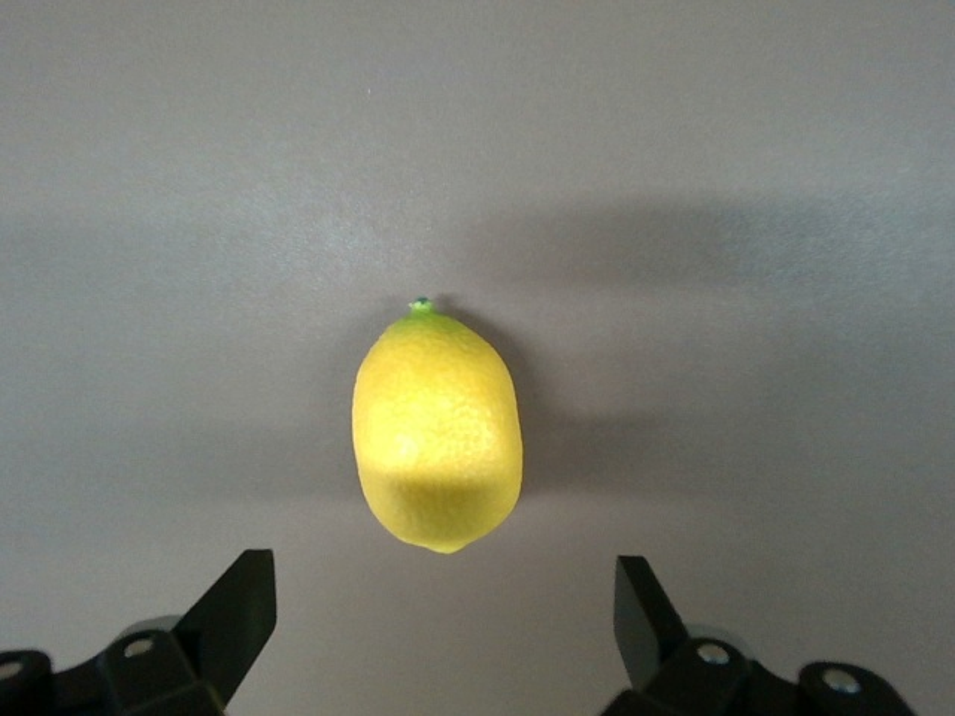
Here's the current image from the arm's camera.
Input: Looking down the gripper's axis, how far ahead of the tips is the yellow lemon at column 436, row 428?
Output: Approximately 0.02 metres.
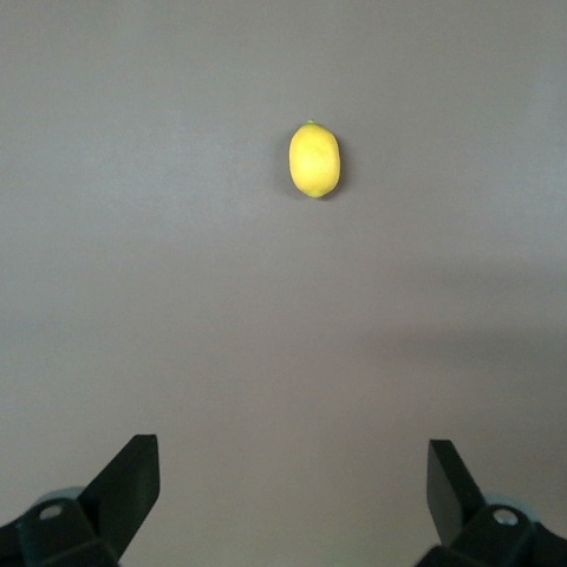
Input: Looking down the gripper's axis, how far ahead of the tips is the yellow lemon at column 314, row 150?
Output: Approximately 0.38 metres.
